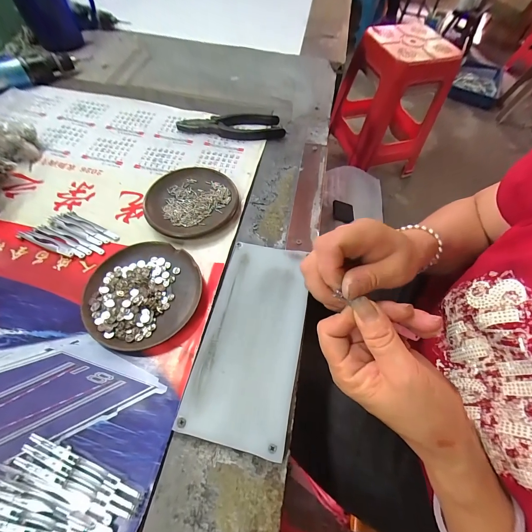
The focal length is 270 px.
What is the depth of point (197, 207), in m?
0.334
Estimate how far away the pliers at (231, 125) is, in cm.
42.2
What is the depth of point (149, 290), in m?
0.271
